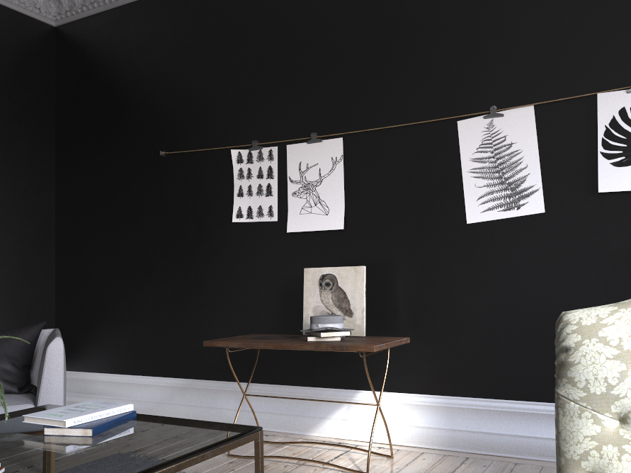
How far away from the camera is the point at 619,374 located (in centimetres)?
183

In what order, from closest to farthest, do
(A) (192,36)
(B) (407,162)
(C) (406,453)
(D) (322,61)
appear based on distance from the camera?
(C) (406,453) → (B) (407,162) → (D) (322,61) → (A) (192,36)

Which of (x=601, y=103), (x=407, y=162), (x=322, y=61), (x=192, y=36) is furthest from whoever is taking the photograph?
(x=192, y=36)

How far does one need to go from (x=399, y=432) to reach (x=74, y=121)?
3946 mm

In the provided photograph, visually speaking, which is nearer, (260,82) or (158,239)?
(260,82)

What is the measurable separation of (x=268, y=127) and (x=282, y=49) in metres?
0.58

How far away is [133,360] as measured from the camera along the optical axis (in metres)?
5.21

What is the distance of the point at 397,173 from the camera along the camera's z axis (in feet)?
13.7

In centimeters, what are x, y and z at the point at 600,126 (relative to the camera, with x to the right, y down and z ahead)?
(162, -63, 360)

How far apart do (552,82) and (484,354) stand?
168cm

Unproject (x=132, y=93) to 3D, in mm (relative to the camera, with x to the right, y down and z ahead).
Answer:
(-1567, -1223, 5374)

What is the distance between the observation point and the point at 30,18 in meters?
5.65

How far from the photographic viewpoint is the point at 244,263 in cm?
473

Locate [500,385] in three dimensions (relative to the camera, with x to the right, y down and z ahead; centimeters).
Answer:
(112, 90, 380)

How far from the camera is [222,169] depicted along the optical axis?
488cm

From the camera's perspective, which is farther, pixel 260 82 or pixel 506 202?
pixel 260 82

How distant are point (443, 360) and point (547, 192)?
3.95 feet

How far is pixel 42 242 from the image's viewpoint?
5.63 metres

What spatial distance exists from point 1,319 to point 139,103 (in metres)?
2.16

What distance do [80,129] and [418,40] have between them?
3191mm

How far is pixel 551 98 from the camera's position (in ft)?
12.3

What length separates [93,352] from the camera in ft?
17.8

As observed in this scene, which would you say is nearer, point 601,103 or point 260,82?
point 601,103
